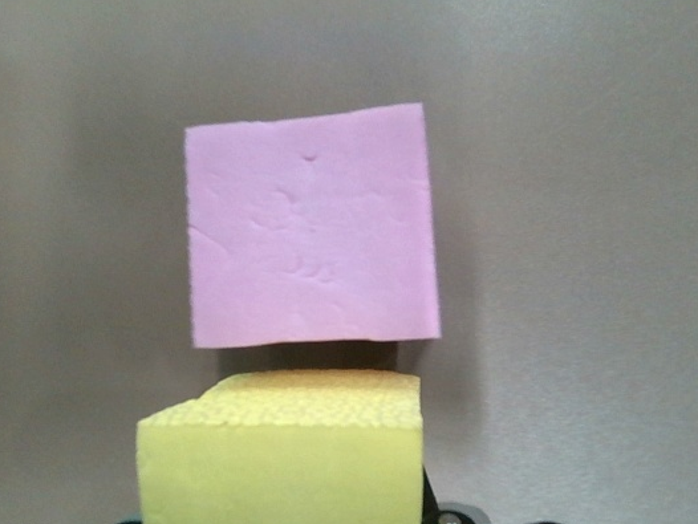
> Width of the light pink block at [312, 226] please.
6.4 centimeters
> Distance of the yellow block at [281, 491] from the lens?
9.7 centimeters
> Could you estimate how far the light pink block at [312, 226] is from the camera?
13.2 centimeters
